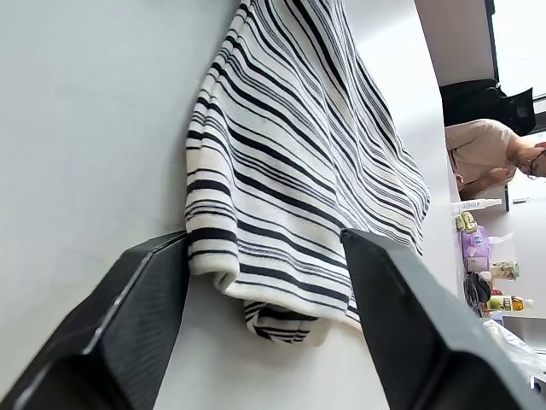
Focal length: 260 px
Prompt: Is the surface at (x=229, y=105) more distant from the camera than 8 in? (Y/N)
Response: N

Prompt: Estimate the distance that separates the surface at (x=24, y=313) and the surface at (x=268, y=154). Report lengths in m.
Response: Roughly 0.101 m

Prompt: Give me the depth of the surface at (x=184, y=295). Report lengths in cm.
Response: Roughly 8.6 cm

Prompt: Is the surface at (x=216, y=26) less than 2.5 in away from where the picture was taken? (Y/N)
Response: N

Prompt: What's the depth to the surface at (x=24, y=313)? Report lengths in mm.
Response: Roughly 67 mm

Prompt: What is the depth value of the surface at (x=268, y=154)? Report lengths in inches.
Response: Roughly 4.8 in

